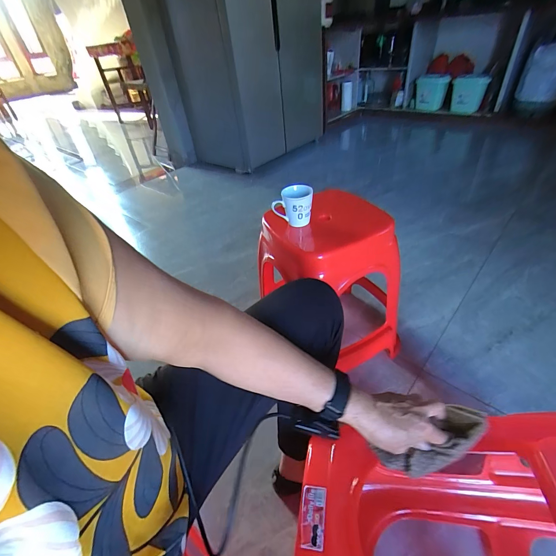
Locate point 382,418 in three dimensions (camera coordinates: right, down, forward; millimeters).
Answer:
(138, 187, 407)

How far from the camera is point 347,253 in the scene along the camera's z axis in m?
0.686

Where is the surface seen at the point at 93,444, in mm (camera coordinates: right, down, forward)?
(-113, 102, 188)

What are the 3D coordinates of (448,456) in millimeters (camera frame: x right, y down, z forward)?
(245, 257, 441)

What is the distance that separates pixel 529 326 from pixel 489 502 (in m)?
0.591

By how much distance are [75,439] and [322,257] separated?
54.7 centimetres

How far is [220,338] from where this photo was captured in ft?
1.178

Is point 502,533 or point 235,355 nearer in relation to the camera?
point 235,355

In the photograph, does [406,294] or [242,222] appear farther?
[242,222]

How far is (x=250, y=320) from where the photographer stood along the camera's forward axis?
40.1 cm

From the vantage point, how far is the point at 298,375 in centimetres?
39.3

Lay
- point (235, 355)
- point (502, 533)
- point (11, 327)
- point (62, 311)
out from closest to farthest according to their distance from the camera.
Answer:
point (11, 327) → point (62, 311) → point (235, 355) → point (502, 533)

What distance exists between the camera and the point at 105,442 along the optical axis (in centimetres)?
19.5

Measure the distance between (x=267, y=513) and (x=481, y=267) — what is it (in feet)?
3.736

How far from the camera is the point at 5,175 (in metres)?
0.150

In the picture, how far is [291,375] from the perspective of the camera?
0.390m

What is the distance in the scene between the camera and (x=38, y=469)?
6.25 inches

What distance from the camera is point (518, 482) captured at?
2.055 feet

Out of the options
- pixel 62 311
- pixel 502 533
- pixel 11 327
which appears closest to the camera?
pixel 11 327

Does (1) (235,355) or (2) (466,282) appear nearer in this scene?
(1) (235,355)

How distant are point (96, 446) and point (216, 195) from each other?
6.513 feet

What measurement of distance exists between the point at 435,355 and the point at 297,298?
692 millimetres

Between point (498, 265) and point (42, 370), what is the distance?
57.61 inches
